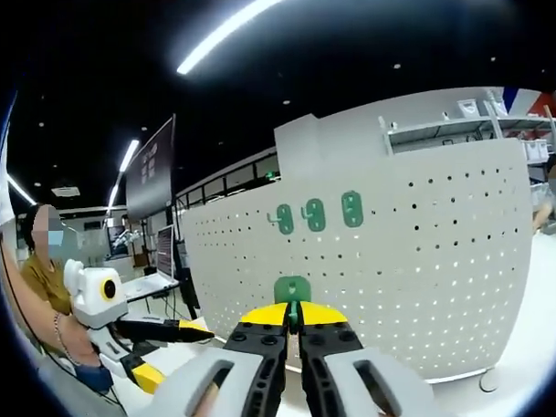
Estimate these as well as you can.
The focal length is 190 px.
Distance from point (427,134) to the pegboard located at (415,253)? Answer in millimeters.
Straight line: 2390 mm.
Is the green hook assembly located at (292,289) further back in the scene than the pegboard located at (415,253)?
Nope.
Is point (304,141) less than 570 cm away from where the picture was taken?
Yep.
